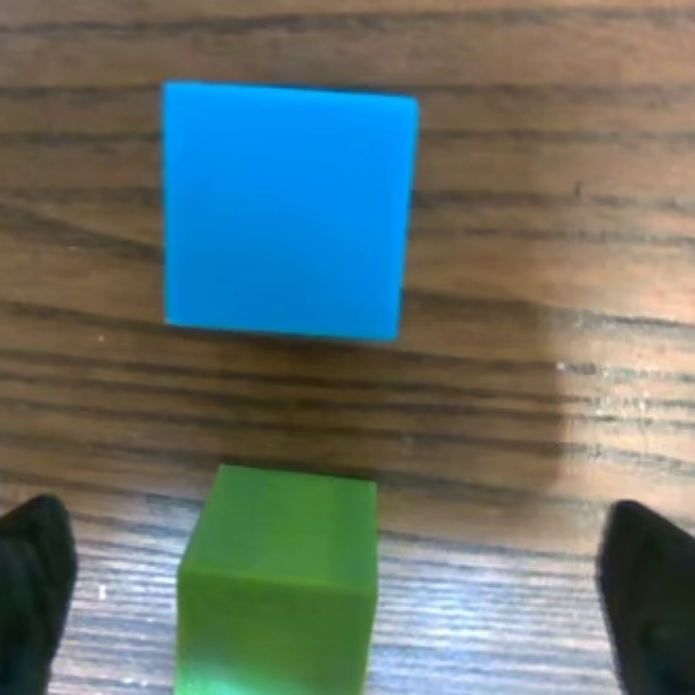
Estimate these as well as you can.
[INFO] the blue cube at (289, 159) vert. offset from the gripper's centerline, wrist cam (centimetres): 5.4 up
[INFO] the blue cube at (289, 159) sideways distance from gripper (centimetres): 0.5 to the left
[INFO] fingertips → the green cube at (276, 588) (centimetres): 1.4
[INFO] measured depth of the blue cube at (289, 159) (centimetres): 7.5
